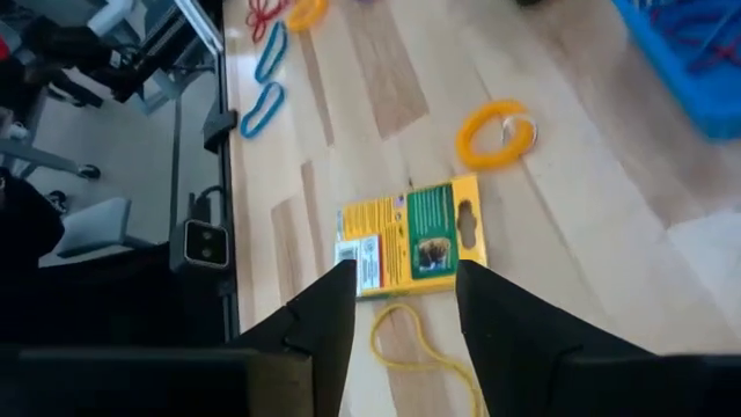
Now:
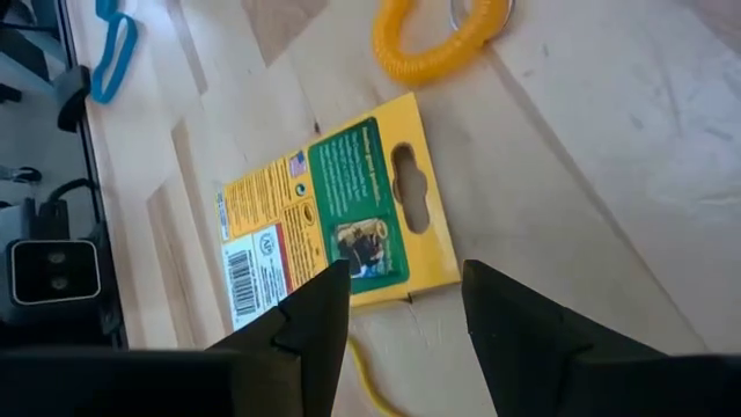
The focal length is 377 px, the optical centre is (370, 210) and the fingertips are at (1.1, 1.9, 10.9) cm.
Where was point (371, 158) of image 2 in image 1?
[446, 204]
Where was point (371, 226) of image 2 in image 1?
[440, 242]
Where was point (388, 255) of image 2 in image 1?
[448, 258]
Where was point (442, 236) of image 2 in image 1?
[481, 252]
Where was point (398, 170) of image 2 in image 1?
[460, 213]
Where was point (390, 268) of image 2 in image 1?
[449, 266]
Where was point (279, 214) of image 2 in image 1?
[381, 229]
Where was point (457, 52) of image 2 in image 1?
[503, 158]
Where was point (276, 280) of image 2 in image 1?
[372, 268]
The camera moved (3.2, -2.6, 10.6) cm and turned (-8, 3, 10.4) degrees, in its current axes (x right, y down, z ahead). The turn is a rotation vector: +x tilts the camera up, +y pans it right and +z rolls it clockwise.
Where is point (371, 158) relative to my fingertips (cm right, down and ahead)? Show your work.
Same point in image 1: (446, 204)
Lens distortion: small
With the camera's turn undone = (446, 204) rotated by (8, -3, -10.4) degrees = (420, 139)
Disparity in x = 420 − 371 = 49 px
Pixels from centre = 420 − 370 = 50 px
Depth = (focal length × move right − pixels from centre × move ahead) / disparity = (377 × 3.2 − 50 × 10.6) / 49 = (1206.4 − 530) / 49 = 676.4 / 49 = 13.8 cm
Right of the camera = (x − centre x) × depth / focal length = (371 − 370) × 13.8 / 377 = 0.0 cm
Down from the camera = (y − centre y) × depth / focal length = (158 − 210) × 13.8 / 377 = -1.9 cm
From the fingertips = (right, down, depth) − fingertips = (0.0, -1.9, 13.8) − (1.1, 1.9, 10.9) = (-1.1, -3.8, 2.9) cm
Would the fingertips close on that exact spot? no
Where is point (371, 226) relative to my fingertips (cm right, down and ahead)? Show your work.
Same point in image 1: (440, 242)
Lens distortion: small
With the camera's turn undone = (440, 242) rotated by (8, -3, -10.4) degrees = (420, 178)
Disparity in x = 420 − 371 = 49 px
Pixels from centre = 420 − 370 = 50 px
Depth = (focal length × move right − pixels from centre × move ahead) / disparity = (377 × 3.2 − 50 × 10.6) / 49 = (1206.4 − 530) / 49 = 676.4 / 49 = 13.8 cm
Right of the camera = (x − centre x) × depth / focal length = (371 − 370) × 13.8 / 377 = 0.0 cm
Down from the camera = (y − centre y) × depth / focal length = (226 − 210) × 13.8 / 377 = 0.6 cm
From the fingertips = (right, down, depth) − fingertips = (0.0, 0.6, 13.8) − (1.1, 1.9, 10.9) = (-1.1, -1.3, 2.9) cm
Would the fingertips close on that exact spot? no
